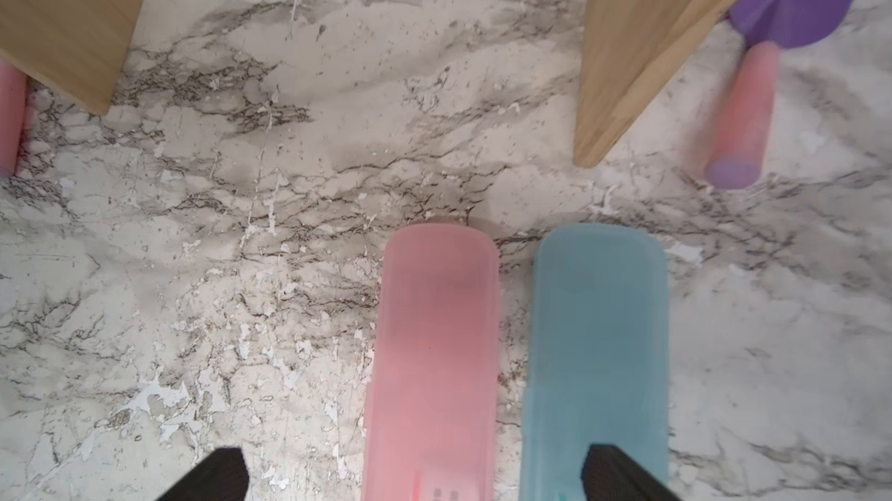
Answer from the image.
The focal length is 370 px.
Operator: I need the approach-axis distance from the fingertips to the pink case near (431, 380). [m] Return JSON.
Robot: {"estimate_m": 0.111}
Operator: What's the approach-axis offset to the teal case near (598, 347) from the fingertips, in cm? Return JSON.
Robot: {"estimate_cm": 11.2}
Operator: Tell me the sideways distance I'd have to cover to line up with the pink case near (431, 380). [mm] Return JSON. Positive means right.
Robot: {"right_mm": 15}
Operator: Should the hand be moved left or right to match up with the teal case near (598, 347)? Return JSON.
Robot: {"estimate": "right"}
